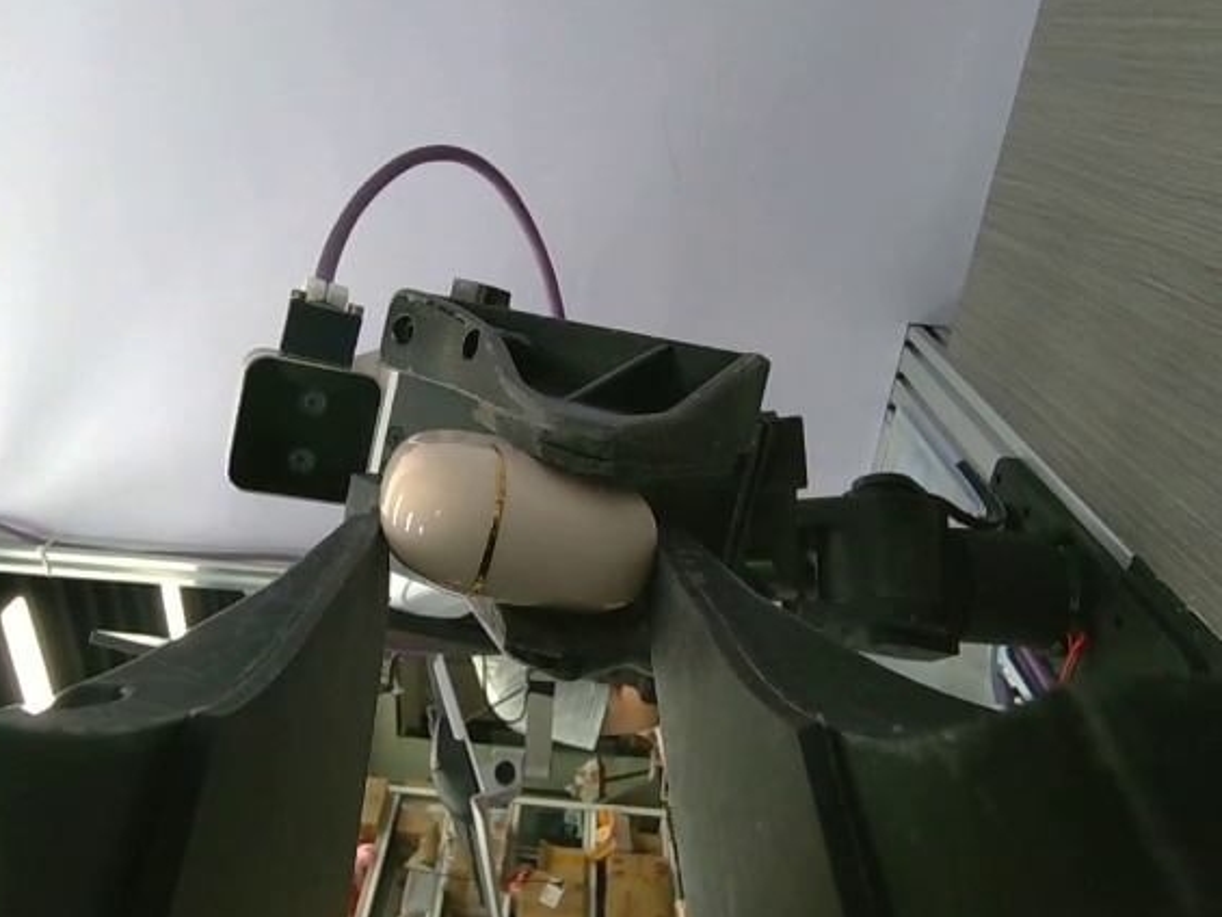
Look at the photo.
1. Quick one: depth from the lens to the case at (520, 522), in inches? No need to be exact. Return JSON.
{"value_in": 5}
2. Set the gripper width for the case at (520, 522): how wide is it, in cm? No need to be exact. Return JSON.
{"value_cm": 2}
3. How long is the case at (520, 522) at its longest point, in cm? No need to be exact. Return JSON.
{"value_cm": 4}
